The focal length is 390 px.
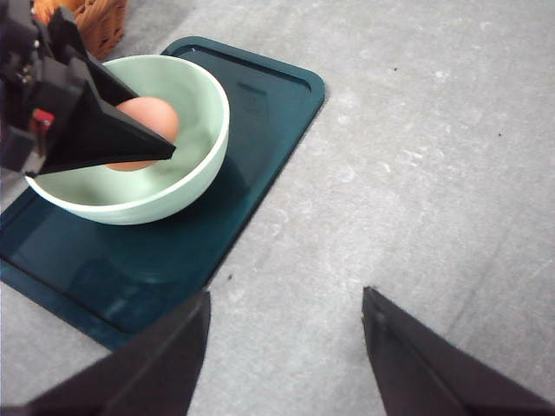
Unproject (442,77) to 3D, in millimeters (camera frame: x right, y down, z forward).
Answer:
(139, -114, 348)

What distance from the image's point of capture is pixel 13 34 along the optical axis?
157mm

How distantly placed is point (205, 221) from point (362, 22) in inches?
10.24

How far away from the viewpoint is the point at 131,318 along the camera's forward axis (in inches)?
9.72

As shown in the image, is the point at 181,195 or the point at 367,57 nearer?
the point at 181,195

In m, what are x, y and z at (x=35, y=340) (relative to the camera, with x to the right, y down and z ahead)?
(-0.156, 0.083, 0.246)

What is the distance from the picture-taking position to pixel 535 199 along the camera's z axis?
11.10 inches

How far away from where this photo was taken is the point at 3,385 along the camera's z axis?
0.233 meters

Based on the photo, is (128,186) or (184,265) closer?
(184,265)

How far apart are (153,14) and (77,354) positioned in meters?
0.340

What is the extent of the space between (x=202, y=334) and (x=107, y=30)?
0.348 metres

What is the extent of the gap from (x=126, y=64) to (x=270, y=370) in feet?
0.757

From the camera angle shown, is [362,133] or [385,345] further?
[362,133]

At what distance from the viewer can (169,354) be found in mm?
89

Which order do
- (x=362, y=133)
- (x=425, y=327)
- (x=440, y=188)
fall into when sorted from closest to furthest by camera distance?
(x=425, y=327) < (x=440, y=188) < (x=362, y=133)

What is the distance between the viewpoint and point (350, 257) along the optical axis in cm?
26.5

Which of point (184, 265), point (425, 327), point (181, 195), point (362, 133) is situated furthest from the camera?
point (362, 133)

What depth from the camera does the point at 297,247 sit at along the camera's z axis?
271 mm

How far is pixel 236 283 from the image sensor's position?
0.260 m

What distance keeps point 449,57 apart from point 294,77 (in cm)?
14.5

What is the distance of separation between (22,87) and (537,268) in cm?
30.3

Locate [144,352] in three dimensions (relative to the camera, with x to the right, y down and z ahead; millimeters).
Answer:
(-30, 32, 86)

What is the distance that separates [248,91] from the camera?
0.346 metres
